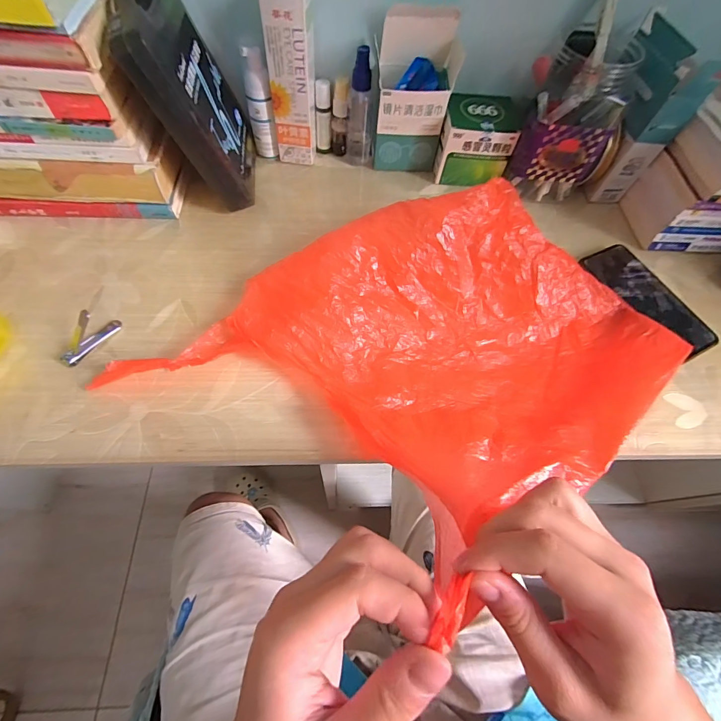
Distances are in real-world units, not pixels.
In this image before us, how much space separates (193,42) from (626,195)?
543 millimetres

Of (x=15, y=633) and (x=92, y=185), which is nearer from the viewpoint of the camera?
(x=92, y=185)

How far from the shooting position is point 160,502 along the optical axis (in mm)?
941

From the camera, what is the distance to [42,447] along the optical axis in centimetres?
30.8

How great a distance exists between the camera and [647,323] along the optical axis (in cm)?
37.3

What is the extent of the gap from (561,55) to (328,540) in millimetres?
1013

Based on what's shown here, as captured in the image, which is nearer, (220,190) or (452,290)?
(452,290)

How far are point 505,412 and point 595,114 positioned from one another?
36.5cm

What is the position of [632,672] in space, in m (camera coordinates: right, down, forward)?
(0.110, 0.126, 0.147)

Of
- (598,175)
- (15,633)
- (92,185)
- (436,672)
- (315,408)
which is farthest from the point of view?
(15,633)

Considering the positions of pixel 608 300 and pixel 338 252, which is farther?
pixel 608 300

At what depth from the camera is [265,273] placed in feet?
1.20

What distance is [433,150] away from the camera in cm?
47.3

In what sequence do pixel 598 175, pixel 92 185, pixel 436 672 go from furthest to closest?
pixel 598 175
pixel 92 185
pixel 436 672

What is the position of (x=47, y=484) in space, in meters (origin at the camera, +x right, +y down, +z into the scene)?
(-0.784, 0.311, 0.908)

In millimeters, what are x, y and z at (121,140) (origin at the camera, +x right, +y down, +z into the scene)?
(-234, -216, 355)

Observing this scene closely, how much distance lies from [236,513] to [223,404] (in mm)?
219

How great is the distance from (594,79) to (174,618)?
768 mm

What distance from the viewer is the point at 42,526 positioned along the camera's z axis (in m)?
0.87

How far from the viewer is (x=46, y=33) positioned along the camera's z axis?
10.58 inches

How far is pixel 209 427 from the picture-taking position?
1.063ft

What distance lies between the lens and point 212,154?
0.37 meters

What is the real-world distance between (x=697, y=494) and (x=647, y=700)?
99.6 cm
